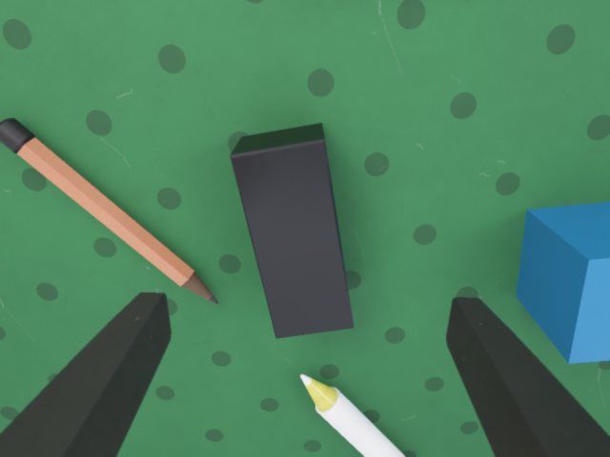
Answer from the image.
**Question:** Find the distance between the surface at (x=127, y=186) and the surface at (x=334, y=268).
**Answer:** 7.8 centimeters

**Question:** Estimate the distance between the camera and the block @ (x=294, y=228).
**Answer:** About 13.0 centimeters from the camera.

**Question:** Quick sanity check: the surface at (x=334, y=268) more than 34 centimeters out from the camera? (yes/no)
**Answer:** No

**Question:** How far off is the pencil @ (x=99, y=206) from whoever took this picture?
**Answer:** It's 14.5 centimeters away.

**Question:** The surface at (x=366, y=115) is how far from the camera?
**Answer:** Depth: 14.0 centimeters.

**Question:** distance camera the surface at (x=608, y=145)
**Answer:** That's 14.4 centimeters.

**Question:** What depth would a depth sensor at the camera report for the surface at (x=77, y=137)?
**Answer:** Estimated at 14.4 centimeters.

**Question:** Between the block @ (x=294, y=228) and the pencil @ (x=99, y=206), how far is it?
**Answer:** roughly 6.8 centimeters

